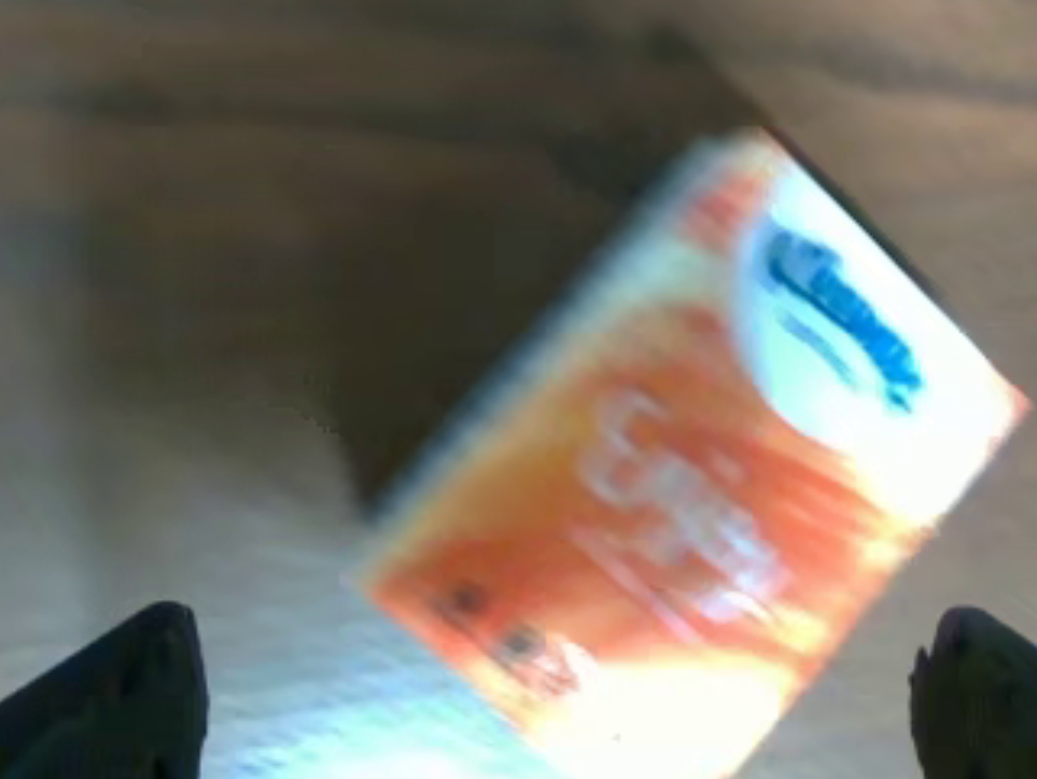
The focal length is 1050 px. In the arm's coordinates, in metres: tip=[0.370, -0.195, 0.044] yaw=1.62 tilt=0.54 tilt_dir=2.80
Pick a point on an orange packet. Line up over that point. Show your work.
Orange packet: pixel (680, 492)
Going straight down, the gripper lands at: (491, 595)
Offset right in the image ≈ 0.022 m
Offset up in the image ≈ 0.012 m
Image right, in the arm's axes = (cos(yaw), sin(yaw)) = (cos(1.62), sin(1.62)) = (-0.049, 0.999)
Image up, in the arm's axes = (-sin(yaw), cos(yaw)) = (-0.999, -0.049)
Move = offset right · image right + offset up · image up = 0.022 · (-0.049, 0.999) + 0.012 · (-0.999, -0.049) = (-0.013, 0.021) m
Goal = tip + move = (0.370, -0.195) + (-0.013, 0.021) = (0.357, -0.174) m
Distance to move = √((-0.013)² + 0.021²) = 0.025 m
Lined up already (within 0.02 m)? 0.025 ≥ 0.02, so no
